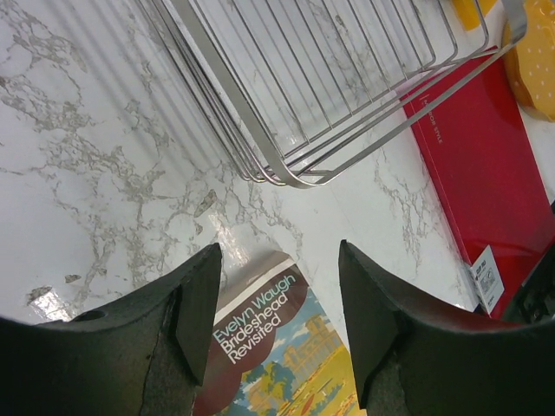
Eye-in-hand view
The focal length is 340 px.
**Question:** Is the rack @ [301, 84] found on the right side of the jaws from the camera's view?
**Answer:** Yep

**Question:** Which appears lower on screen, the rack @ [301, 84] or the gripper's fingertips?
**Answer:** The gripper's fingertips

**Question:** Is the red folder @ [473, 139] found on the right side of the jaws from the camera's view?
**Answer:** Yep

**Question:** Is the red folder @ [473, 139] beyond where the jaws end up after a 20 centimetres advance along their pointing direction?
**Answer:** Yep

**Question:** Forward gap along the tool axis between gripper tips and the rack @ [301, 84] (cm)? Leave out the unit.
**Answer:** 21.8

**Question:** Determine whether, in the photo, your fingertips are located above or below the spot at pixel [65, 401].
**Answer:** Above

